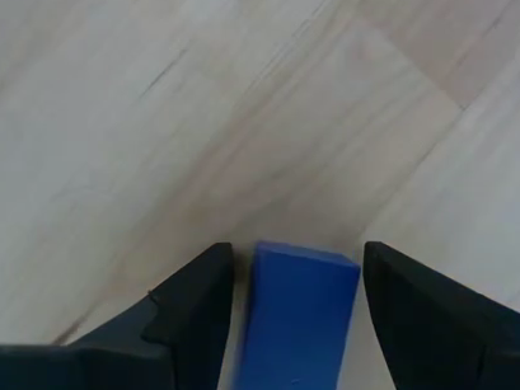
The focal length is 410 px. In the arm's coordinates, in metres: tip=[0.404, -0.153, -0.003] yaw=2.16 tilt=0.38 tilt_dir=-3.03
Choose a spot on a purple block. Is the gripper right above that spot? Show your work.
Purple block: pixel (294, 328)
Going straight down, the gripper lands at: (292, 262)
Gap right in the picture ≈ -0.001 m
Gap up in the picture ≈ -0.016 m
Picture right, in the arm's axes = (cos(yaw), sin(yaw)) = (cos(2.16), sin(2.16)) = (-0.556, 0.831)
Picture up, in the arm's axes = (-sin(yaw), cos(yaw)) = (-0.831, -0.556)
Move = gap right · picture right + gap up · picture up = -0.001 · (-0.556, 0.831) + (-0.016) · (-0.831, -0.556) = (0.014, 0.008) m
Target = tip + move = (0.404, -0.153) + (0.014, 0.008) = (0.418, -0.145) m
Length of the move = √(0.014² + 0.008²) = 0.016 m
Lined up (within 0.02 m)? 0.016 < 0.02, so yes
